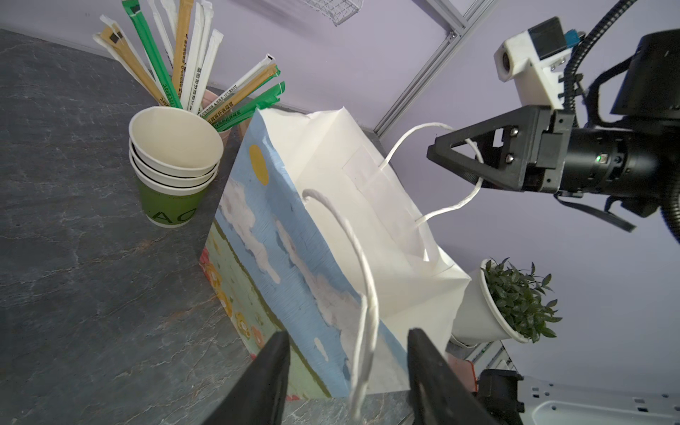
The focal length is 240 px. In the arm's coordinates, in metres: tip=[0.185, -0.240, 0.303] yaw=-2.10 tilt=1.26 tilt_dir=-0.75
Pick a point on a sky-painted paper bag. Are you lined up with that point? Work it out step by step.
Sky-painted paper bag: at (279, 263)
Where the gripper would land if lowered vertically: (200, 408)
Gap right in the picture ≈ 0.000 m
Gap up in the picture ≈ 0.082 m
Picture right, in the arm's axes = (cos(yaw), sin(yaw)) = (cos(-2.10), sin(-2.10)) = (-0.505, -0.863)
Picture up, in the arm's axes = (-sin(yaw), cos(yaw)) = (0.863, -0.505)
Move = gap right × picture right + gap up × picture up = 0.000 × (-0.505, -0.863) + 0.082 × (0.863, -0.505) = (0.071, -0.041) m
Target = tip + move = (0.185, -0.240) + (0.071, -0.041) = (0.256, -0.281) m
Length of the move = √(0.071² + (-0.041)²) = 0.082 m
Lined up (within 0.02 m)? 0.082 ≥ 0.02, so no
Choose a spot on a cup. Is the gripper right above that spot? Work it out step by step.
Cup: at (175, 142)
Where the gripper would land if lowered vertically: (200, 408)
Gap right in the picture ≈ -0.136 m
Gap up in the picture ≈ 0.242 m
Picture right, in the arm's axes = (cos(yaw), sin(yaw)) = (cos(-2.10), sin(-2.10)) = (-0.505, -0.863)
Picture up, in the arm's axes = (-sin(yaw), cos(yaw)) = (0.863, -0.505)
Move = gap right × picture right + gap up × picture up = -0.136 × (-0.505, -0.863) + 0.242 × (0.863, -0.505) = (0.278, -0.005) m
Target = tip + move = (0.185, -0.240) + (0.278, -0.005) = (0.463, -0.245) m
Length of the move = √(0.278² + (-0.005)²) = 0.278 m
Lined up (within 0.02 m)? 0.278 ≥ 0.02, so no
